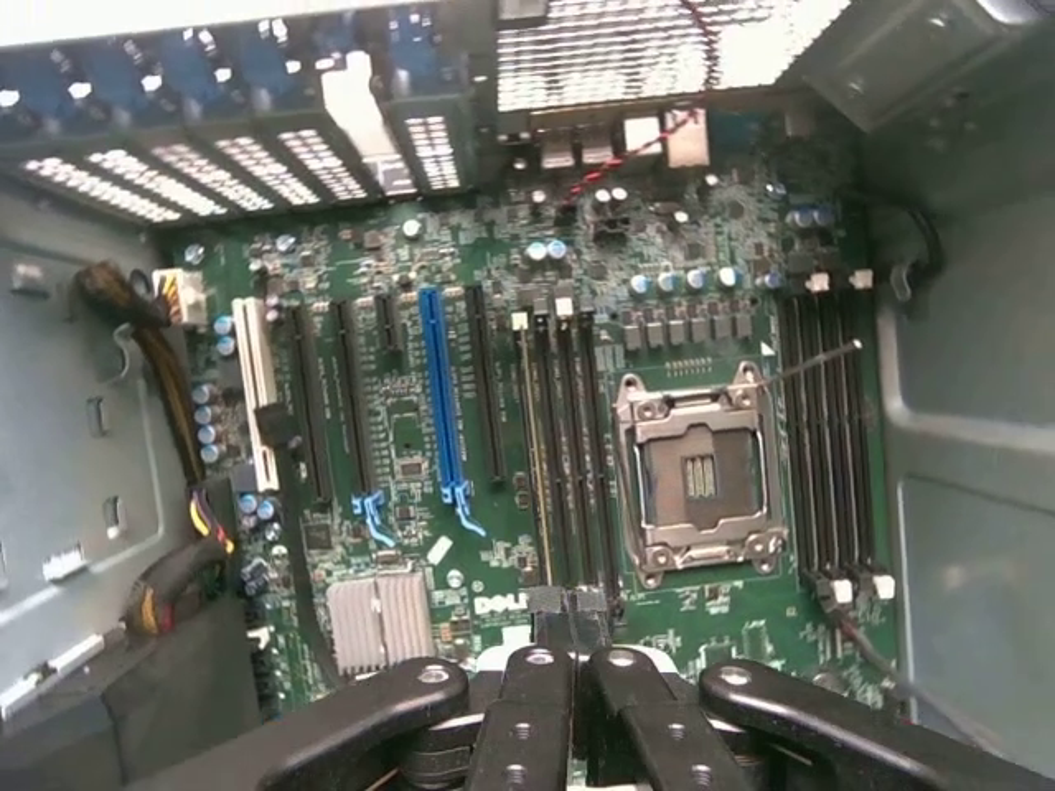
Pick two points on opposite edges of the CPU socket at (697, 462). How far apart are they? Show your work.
Physical span ≈ 8.5 cm
Edges: (689, 389), (710, 564)
Apparent span = √((710 − 689)² + (564 − 389)²) = 176 px
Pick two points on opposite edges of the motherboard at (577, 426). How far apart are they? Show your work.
Physical span ≈ 32.1 cm
Edges: (202, 454), (878, 404)
Apparent span = √((878 − 202)² + (454 − 404)²) = 678 px
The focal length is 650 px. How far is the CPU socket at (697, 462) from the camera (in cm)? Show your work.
Distance from the camera = focal length × physical span ÷ apparent span = 650 × 8.5 ÷ 176 = 31.4 cm
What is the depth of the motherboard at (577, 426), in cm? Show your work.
Distance from the camera = focal length × physical span ÷ apparent span = 650 × 32.1 ÷ 678 = 30.8 cm
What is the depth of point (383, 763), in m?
0.091
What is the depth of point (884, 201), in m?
0.287
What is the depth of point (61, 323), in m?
0.230
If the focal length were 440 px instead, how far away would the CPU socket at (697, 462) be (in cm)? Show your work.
Distance from the camera = focal length × physical span ÷ apparent span = 440 × 8.5 ÷ 176 = 21.2 cm
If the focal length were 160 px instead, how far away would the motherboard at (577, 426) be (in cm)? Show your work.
Distance from the camera = focal length × physical span ÷ apparent span = 160 × 32.1 ÷ 678 = 7.6 cm
